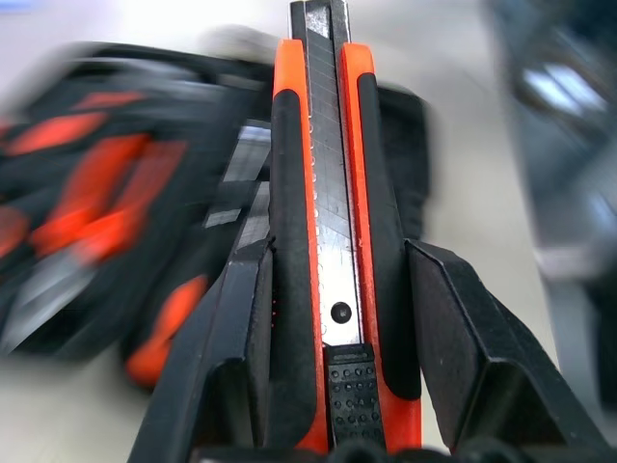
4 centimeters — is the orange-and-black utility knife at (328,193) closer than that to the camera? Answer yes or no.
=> No
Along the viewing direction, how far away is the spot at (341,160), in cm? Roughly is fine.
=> 11 centimeters
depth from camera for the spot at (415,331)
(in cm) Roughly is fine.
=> 9 centimeters
